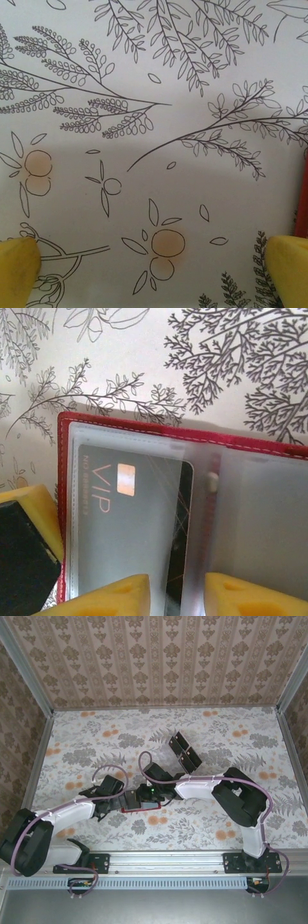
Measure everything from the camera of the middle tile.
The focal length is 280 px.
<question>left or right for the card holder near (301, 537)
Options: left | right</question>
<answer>right</answer>
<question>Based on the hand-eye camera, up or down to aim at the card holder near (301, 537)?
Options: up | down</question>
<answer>up</answer>
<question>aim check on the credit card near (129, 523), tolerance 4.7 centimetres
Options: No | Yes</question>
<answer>Yes</answer>
